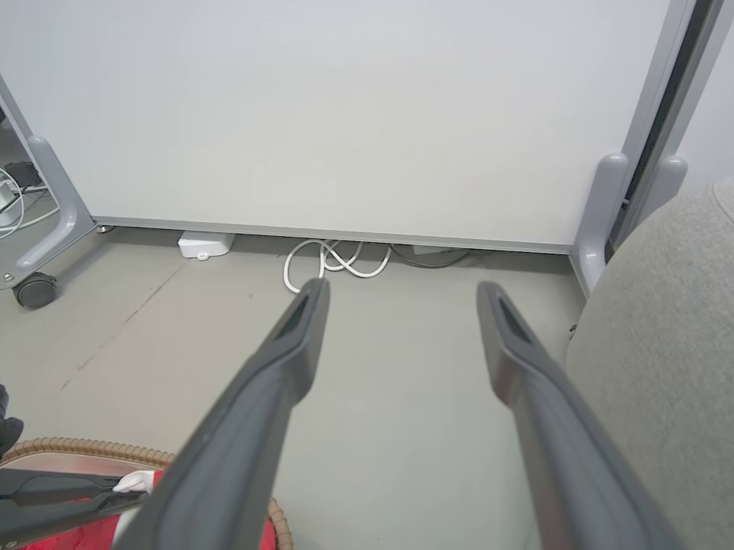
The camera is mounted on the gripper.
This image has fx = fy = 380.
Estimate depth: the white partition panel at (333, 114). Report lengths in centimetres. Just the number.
54.2
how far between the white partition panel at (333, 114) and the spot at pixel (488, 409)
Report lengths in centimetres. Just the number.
46.1
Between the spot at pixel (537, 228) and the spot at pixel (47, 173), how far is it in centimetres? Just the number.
87.9
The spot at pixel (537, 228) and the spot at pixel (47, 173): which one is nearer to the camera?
spot at pixel (537, 228)
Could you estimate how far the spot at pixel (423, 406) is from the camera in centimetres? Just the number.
48.8
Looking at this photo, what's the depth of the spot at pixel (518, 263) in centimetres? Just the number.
68.8
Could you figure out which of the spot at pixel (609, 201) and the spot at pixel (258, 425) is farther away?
spot at pixel (609, 201)
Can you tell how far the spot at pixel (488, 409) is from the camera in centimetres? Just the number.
47.4
